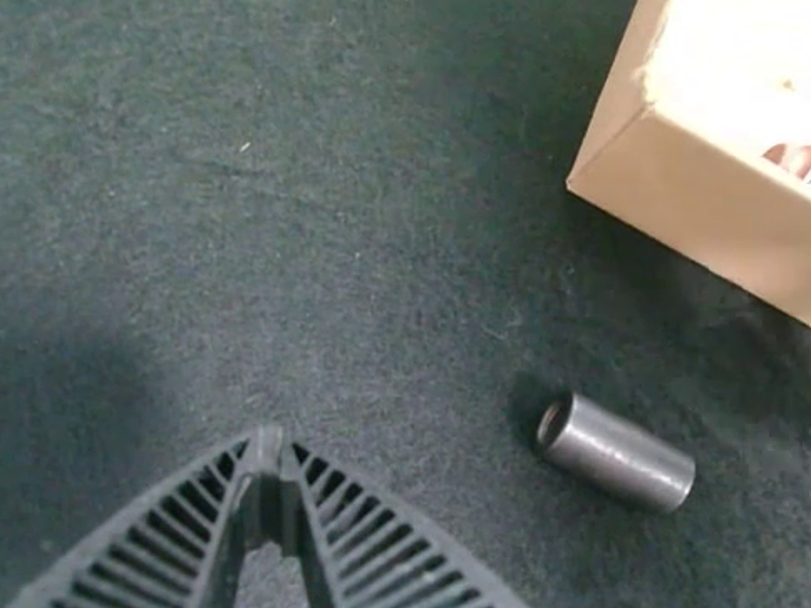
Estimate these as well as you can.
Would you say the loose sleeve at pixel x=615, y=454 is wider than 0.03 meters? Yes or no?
No
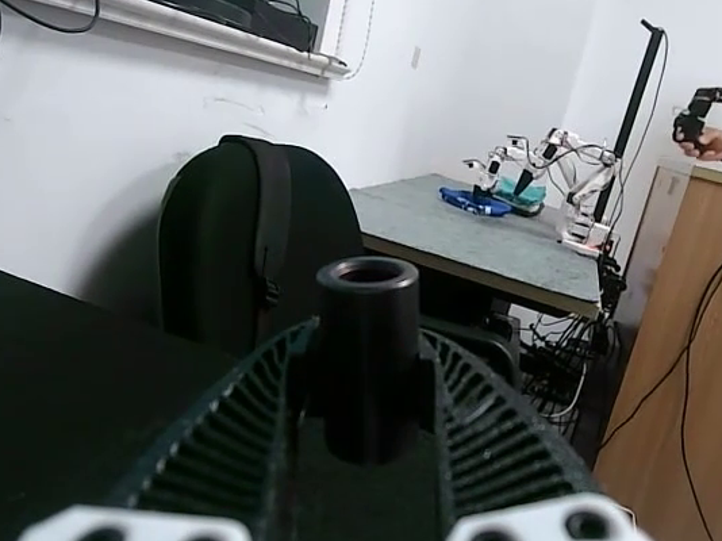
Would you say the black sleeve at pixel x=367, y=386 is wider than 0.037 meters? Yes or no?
No
